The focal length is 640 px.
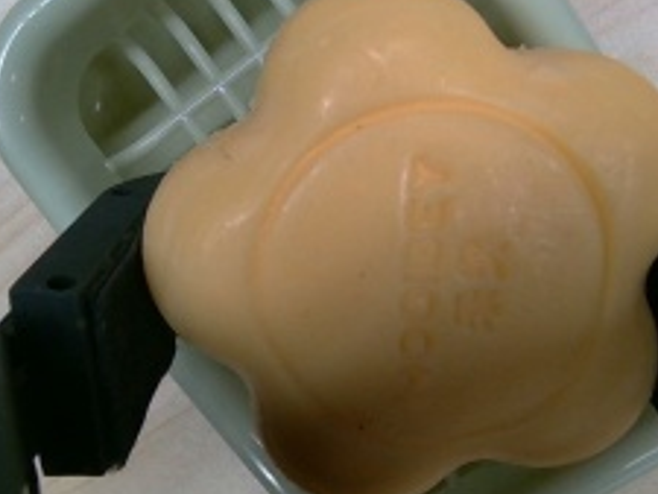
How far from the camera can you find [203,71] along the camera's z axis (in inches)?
4.40

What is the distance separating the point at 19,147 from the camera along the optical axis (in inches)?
3.98

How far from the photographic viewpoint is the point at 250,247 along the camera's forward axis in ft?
0.231

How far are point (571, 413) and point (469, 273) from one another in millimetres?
25

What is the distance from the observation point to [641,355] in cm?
8.1

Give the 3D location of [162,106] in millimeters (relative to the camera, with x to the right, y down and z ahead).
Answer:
(-30, -26, 115)

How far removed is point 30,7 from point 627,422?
0.103m

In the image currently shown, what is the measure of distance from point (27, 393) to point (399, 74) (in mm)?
55

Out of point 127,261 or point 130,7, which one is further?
point 130,7

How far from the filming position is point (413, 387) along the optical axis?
0.074 meters

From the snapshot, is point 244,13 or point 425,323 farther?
point 244,13

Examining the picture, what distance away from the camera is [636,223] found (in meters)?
0.072

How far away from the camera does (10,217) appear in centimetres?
14.0

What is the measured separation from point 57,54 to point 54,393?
5.5 cm

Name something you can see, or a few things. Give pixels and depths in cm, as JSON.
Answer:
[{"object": "soap dish", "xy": [62, 57], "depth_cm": 10.1}]

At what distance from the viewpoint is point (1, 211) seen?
0.458ft

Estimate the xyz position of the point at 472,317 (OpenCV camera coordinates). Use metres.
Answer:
(0.016, 0.008, 0.071)
